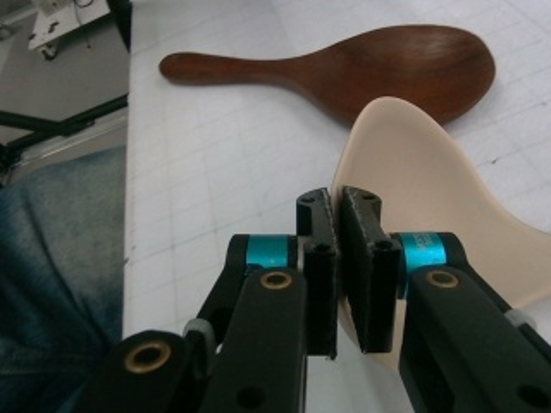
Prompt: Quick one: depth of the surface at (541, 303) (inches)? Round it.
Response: 5

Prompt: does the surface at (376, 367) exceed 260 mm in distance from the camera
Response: No

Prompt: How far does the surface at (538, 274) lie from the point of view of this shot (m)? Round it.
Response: 0.12

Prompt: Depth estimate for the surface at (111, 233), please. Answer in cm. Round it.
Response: 32

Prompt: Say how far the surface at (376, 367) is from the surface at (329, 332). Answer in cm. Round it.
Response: 6

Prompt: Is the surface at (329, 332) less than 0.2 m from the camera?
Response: Yes

